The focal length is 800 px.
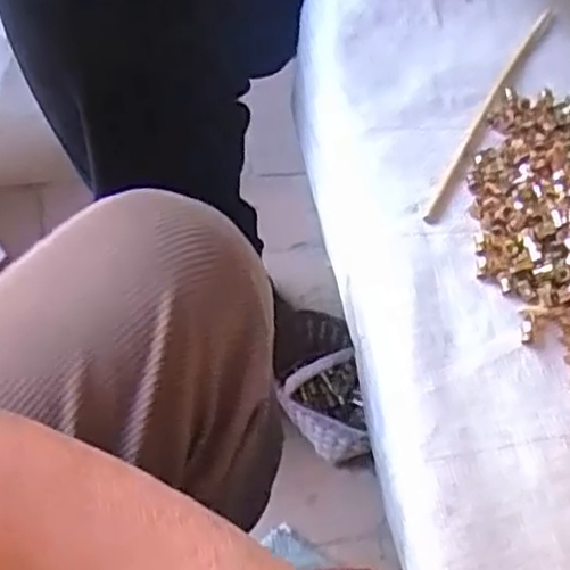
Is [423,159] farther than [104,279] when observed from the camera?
Yes

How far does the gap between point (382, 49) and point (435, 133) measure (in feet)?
0.248

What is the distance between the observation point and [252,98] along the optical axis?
876mm

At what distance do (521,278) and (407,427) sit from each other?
111 millimetres

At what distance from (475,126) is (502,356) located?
0.162 meters

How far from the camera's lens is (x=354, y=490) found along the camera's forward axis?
2.624 ft

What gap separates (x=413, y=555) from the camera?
0.362m

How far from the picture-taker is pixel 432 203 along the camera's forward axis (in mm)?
463

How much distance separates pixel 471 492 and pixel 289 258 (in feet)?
2.003

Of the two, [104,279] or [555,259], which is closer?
[104,279]

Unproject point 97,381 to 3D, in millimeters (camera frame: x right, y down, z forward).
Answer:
(-83, 43, 354)

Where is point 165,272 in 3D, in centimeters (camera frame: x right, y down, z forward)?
(-5.3, -0.5, 36.0)

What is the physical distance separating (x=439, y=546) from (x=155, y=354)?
0.515 ft

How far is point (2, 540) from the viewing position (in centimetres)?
25.3

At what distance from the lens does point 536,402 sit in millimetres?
401

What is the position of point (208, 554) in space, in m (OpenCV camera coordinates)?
(-0.026, 0.093, 0.271)

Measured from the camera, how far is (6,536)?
0.253 m

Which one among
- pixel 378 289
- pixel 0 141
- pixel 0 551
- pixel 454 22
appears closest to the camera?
pixel 0 551

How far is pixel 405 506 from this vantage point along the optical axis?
37.6cm

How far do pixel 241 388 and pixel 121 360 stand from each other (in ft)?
0.198

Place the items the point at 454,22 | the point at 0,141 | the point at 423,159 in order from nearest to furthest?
1. the point at 423,159
2. the point at 454,22
3. the point at 0,141

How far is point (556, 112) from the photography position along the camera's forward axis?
1.655 ft

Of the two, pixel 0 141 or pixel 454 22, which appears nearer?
pixel 454 22
